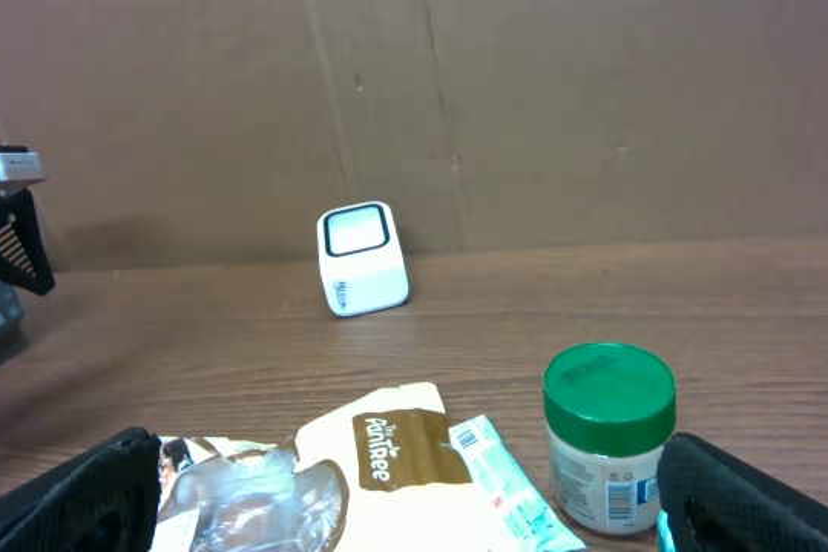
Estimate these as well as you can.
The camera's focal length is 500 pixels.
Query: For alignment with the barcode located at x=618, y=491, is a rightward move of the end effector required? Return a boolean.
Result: true
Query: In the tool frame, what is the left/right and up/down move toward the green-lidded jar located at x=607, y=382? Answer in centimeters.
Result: right by 9.5, down by 8.6
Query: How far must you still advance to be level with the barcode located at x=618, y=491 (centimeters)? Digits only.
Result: 10.7
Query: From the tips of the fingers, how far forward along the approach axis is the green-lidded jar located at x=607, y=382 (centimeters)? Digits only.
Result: 13.8
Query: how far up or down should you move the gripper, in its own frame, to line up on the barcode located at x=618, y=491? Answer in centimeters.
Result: down by 12.8
